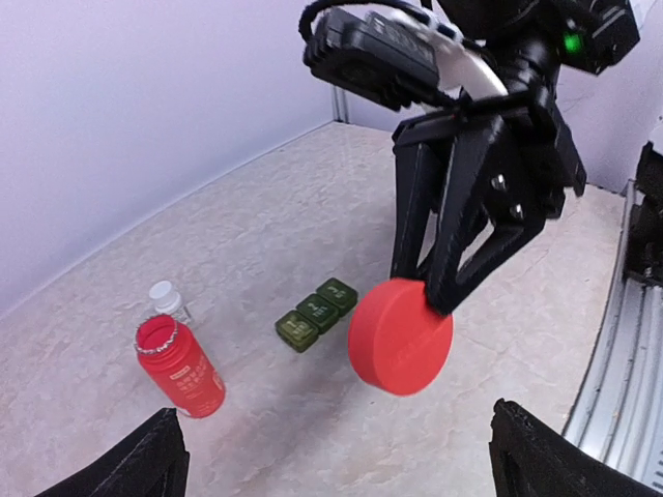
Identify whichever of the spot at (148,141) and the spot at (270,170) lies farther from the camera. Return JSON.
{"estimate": "spot at (270,170)"}
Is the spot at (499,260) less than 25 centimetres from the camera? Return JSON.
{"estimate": true}
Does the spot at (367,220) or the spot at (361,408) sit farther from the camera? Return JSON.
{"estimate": "spot at (367,220)"}
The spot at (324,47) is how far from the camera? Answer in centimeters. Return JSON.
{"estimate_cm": 12.8}
